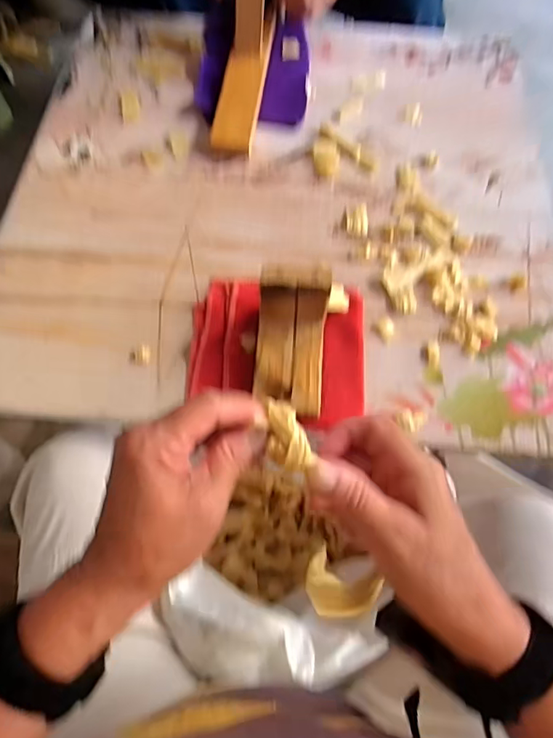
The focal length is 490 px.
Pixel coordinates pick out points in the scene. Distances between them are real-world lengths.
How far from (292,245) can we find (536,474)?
2.339 feet

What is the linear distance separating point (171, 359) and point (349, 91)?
1.440 feet

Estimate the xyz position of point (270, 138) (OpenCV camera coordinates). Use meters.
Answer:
(-0.008, -0.278, 0.596)

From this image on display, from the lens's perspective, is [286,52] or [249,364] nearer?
[249,364]

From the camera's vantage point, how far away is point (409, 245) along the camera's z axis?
0.528 meters

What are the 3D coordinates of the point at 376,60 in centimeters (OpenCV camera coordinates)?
(13.8, -42.4, 67.8)

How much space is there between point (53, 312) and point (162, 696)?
0.372 metres

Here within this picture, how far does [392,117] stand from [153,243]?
34.3cm

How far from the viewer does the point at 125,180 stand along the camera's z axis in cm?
57.3

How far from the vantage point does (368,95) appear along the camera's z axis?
63.9cm

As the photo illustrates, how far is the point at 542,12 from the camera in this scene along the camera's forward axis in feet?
5.320

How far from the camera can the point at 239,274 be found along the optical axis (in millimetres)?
512

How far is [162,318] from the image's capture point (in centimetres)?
48.8

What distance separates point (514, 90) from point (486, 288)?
13.60 inches

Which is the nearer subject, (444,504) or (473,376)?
(444,504)

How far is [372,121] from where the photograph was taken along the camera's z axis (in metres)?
0.613

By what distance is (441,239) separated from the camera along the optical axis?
20.77 inches

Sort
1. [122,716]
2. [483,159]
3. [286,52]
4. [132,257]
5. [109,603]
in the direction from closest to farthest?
[109,603] < [122,716] < [132,257] < [483,159] < [286,52]

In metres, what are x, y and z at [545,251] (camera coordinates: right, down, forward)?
(0.290, -0.127, 0.531)

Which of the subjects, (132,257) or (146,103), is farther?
(146,103)

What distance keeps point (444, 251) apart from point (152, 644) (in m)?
0.479

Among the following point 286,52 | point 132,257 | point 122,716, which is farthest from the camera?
point 286,52

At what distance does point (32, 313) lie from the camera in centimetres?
48.9
